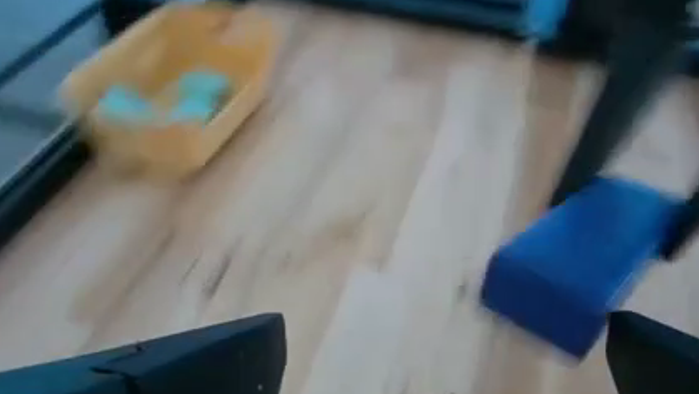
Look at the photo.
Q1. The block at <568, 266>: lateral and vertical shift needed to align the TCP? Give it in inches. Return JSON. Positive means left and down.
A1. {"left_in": -1.1, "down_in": -0.4}

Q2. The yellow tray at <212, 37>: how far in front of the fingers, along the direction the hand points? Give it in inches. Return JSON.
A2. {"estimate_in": 15.9}

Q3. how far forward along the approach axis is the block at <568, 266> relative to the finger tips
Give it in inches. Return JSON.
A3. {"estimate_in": 0.5}

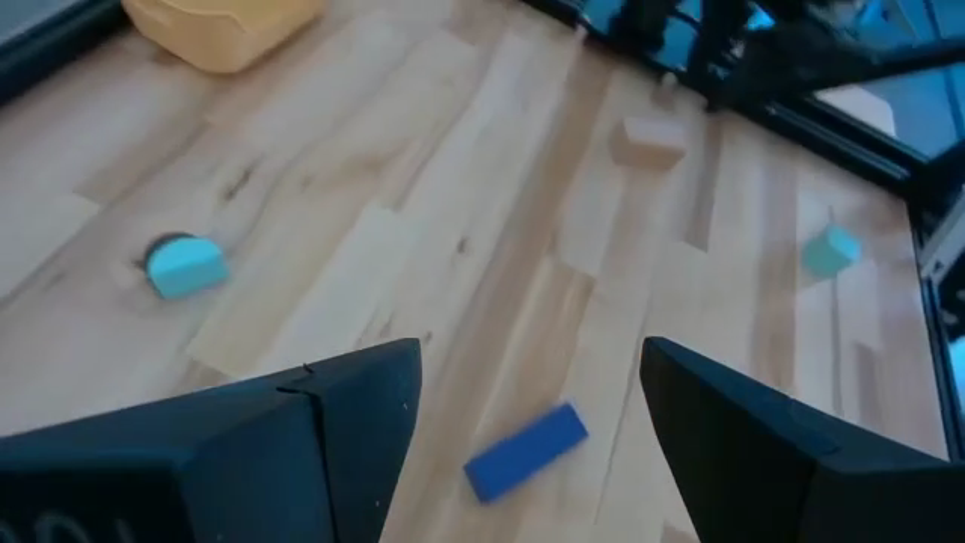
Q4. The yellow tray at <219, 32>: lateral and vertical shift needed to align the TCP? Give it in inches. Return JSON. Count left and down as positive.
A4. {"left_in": 7.8, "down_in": -3.9}

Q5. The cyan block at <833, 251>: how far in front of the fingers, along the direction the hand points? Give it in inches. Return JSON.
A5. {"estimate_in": 12.6}

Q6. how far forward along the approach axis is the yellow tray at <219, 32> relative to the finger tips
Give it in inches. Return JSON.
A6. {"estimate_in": 10.8}

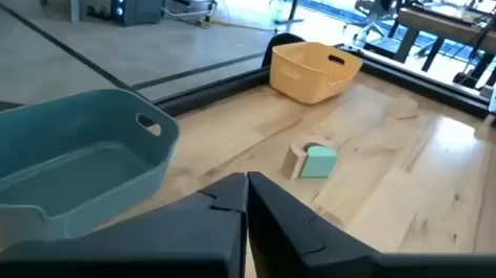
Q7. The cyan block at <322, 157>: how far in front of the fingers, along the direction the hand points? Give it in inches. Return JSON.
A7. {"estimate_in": 8.8}

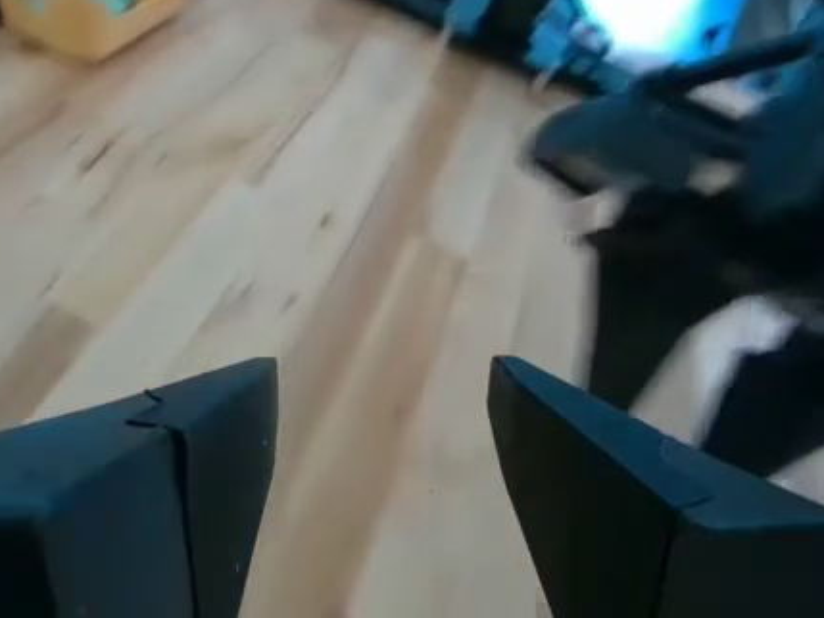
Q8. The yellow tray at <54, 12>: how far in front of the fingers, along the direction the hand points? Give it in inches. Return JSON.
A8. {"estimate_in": 14.8}

